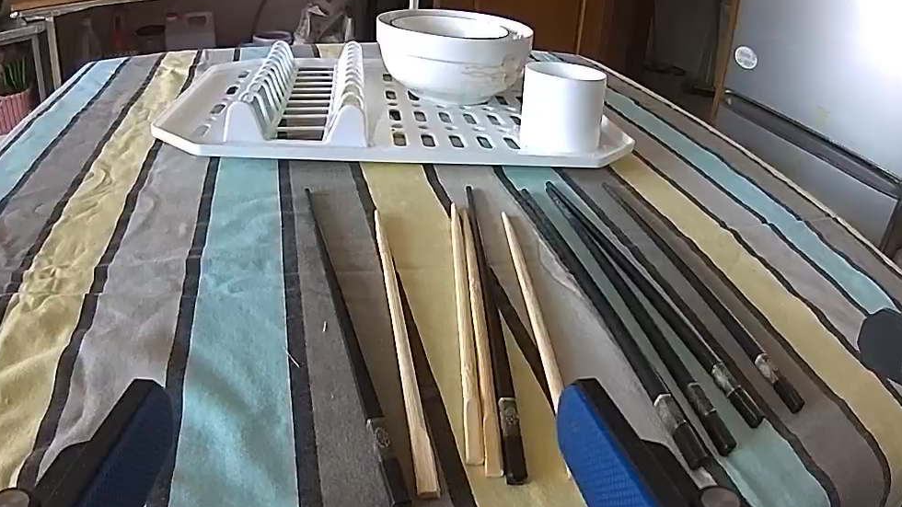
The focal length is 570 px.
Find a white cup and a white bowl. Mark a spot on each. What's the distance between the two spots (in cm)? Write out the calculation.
White cup: pixel (560, 92), depth ~ 40.3 cm
White bowl: pixel (457, 59), depth ~ 47.6 cm
Difference in the image plane ~ 8.1 cm
Depth difference = 47.6 - 40.3 = 7.3 cm
Total distance = sqrt(difference in the image plane**2 + depth difference**2) = sqrt(8.1**2 + 7.3**2) = 10.9 cm
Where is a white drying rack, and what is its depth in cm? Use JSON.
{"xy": [279, 109], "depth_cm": 49.0}
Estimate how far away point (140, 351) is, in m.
0.232
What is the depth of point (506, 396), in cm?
21.6
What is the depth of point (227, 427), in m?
0.200
